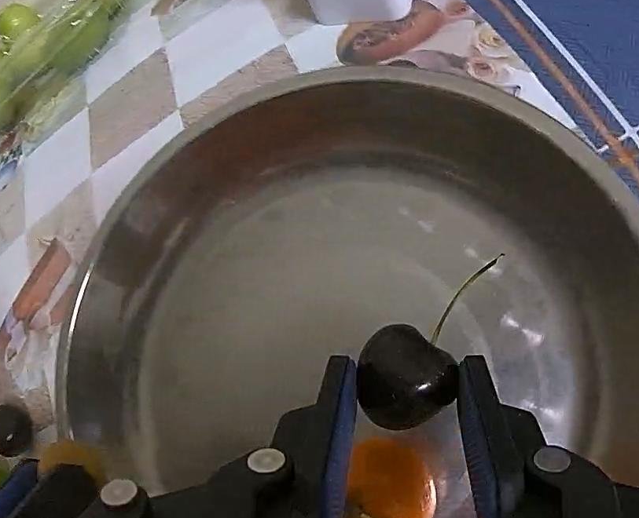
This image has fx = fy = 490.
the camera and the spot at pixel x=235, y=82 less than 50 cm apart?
yes
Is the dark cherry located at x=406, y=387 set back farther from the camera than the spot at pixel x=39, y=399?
no
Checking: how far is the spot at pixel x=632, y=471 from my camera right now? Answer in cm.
The depth is 11.3 cm.
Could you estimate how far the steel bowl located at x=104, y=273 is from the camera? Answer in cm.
Roughly 19.6 cm from the viewpoint.
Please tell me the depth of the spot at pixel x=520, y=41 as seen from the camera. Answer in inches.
The camera is 7.2 in from the spot at pixel x=520, y=41.
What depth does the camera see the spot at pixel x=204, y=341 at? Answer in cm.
The camera is 19.8 cm from the spot at pixel x=204, y=341.
